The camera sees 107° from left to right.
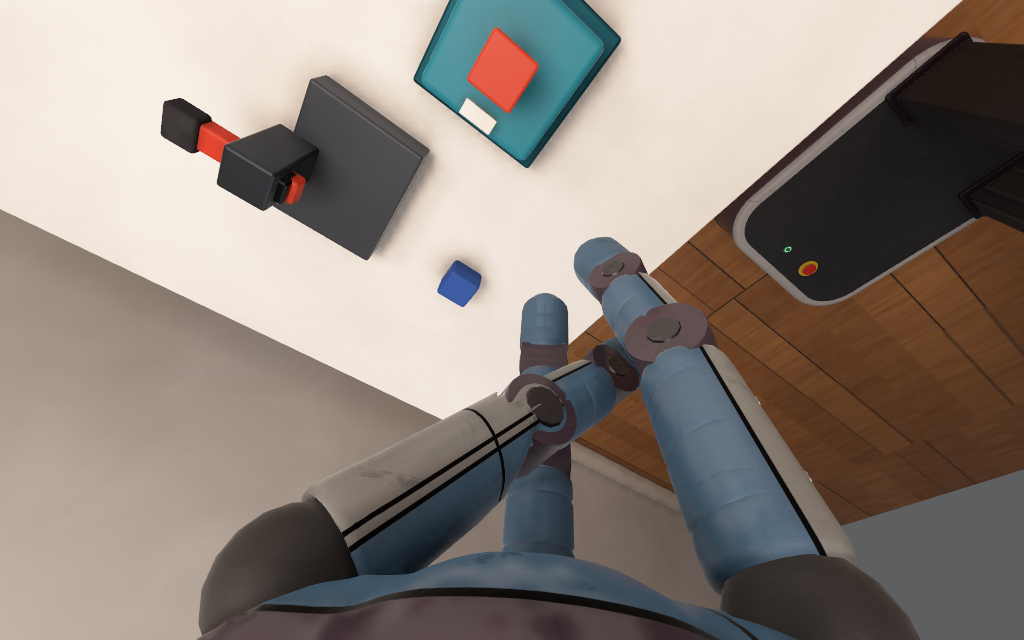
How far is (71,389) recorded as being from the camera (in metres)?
1.023

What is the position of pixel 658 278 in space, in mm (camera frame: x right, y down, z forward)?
(543, -154, 1416)

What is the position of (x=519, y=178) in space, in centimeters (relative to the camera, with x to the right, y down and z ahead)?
(1.0, -18.6, 50.3)

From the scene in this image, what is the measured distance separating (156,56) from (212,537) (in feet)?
3.634

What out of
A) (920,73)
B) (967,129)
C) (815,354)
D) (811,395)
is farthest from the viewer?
(811,395)

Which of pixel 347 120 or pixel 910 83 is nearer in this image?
pixel 347 120

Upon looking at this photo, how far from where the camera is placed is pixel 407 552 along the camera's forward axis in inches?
2.10

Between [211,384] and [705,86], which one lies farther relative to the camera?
[211,384]

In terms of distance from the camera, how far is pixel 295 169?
42.0 cm

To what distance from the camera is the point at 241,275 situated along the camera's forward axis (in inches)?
24.97

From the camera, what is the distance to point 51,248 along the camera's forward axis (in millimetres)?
1202

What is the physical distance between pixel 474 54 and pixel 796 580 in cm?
42.4

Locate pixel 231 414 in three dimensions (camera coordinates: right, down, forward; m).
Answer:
(-0.888, 0.299, 1.210)

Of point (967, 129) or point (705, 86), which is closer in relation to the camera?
point (705, 86)

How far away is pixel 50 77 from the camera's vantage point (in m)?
0.469

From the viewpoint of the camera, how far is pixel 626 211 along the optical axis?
0.520 m

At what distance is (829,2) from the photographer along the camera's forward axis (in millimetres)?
376

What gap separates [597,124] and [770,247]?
84.5 cm

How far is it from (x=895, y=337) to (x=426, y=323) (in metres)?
1.855

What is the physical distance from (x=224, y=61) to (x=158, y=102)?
116mm

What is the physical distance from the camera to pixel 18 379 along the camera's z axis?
0.975 m

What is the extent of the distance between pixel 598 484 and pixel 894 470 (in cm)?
157.2

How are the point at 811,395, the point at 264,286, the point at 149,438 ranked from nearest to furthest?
1. the point at 264,286
2. the point at 149,438
3. the point at 811,395
